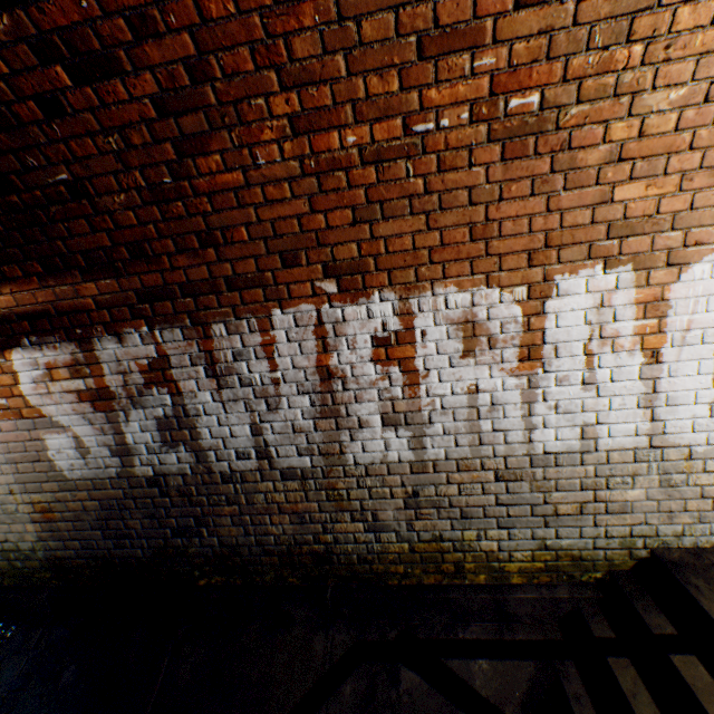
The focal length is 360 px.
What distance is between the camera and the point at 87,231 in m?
2.14

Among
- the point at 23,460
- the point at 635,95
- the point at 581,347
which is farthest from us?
the point at 23,460

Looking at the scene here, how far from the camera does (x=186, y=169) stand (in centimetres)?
190

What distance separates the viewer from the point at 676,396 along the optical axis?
2.13 metres

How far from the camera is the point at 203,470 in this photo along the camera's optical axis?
2.68m

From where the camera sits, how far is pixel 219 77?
1620 millimetres

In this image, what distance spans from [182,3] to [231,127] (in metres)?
0.44

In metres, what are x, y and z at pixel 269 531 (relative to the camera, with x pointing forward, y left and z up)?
(2.74, 0.67, -1.34)

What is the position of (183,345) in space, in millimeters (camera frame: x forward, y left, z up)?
(2416, 1174, 79)

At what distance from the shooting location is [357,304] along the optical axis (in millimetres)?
2191

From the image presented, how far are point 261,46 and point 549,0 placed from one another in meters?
1.18

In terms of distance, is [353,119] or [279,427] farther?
[279,427]

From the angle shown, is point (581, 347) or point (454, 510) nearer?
point (581, 347)

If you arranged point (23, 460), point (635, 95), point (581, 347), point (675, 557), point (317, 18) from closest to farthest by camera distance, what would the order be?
point (317, 18) → point (635, 95) → point (581, 347) → point (675, 557) → point (23, 460)

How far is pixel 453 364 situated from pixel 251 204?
1513 mm

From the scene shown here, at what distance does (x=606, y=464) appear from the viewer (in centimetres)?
229

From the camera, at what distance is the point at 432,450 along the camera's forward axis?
241 centimetres

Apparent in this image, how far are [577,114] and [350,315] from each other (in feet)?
4.86

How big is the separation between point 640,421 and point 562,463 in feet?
1.71

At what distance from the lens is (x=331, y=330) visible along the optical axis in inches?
89.3

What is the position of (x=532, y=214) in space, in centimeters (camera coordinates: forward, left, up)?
(191, -94, 76)

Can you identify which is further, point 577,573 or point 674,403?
point 577,573

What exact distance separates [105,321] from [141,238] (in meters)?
0.68
